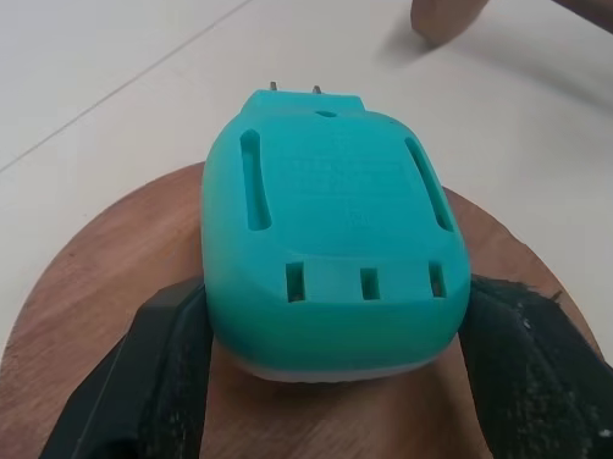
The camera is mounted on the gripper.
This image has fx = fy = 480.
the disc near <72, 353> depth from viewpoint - 0.103 meters
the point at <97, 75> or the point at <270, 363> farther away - the point at <97, 75>
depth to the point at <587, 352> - 0.069 meters
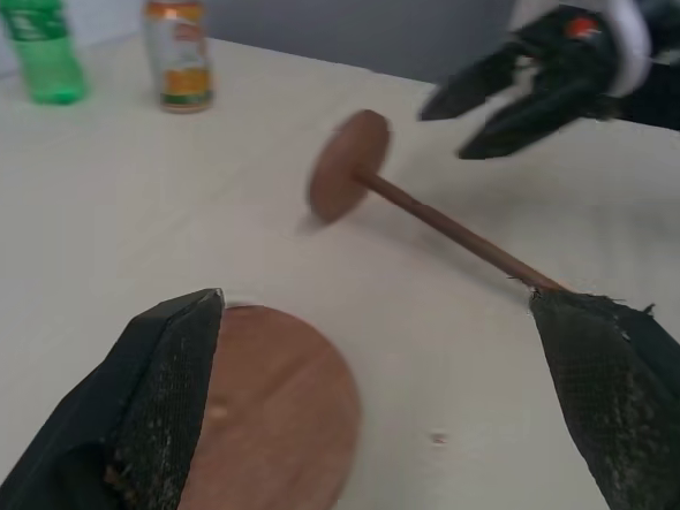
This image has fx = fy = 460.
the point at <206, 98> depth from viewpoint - 0.519 meters
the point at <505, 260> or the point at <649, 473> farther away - the point at <505, 260>
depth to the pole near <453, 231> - 0.304 meters
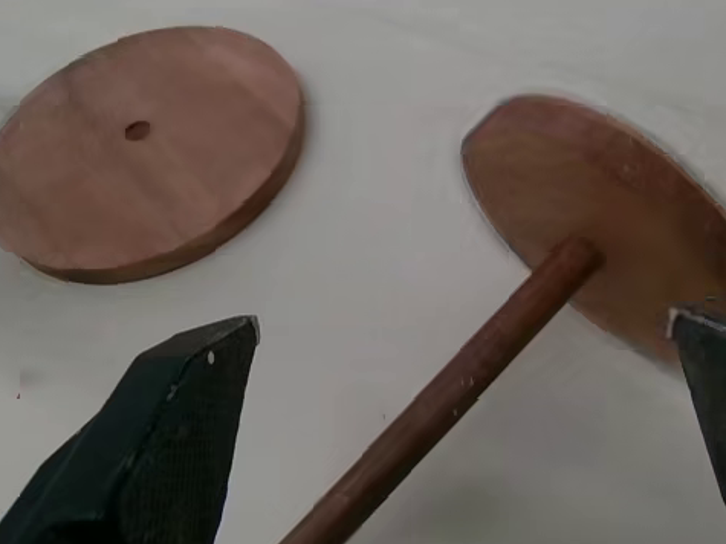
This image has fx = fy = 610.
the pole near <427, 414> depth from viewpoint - 0.141 meters
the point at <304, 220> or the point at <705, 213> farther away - the point at <304, 220>
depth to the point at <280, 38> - 0.309 meters
